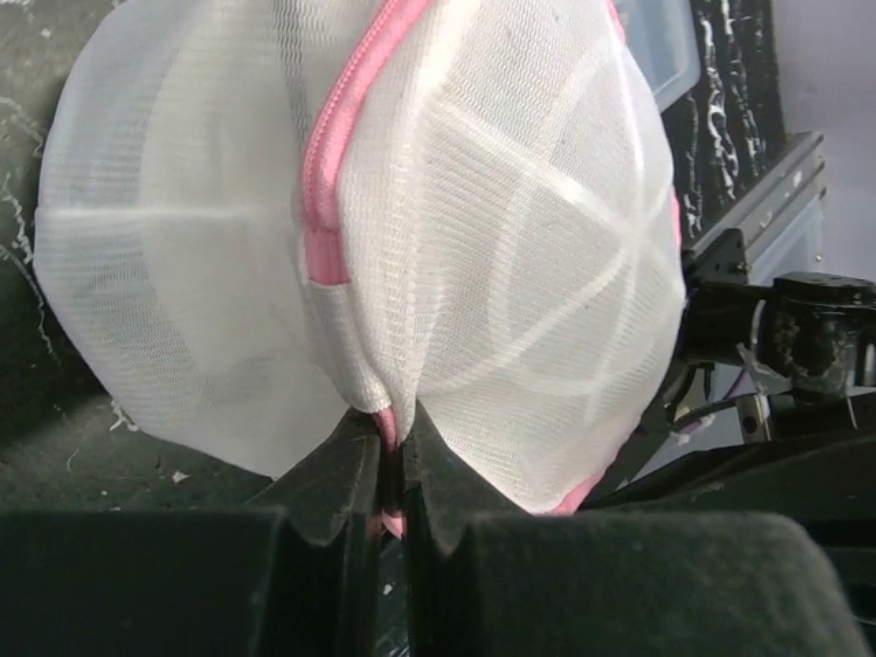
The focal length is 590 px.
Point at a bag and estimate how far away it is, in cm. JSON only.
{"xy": [356, 218], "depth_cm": 11.0}
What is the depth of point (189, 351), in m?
0.203
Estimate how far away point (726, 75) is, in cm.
46.9
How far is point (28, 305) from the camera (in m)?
0.198
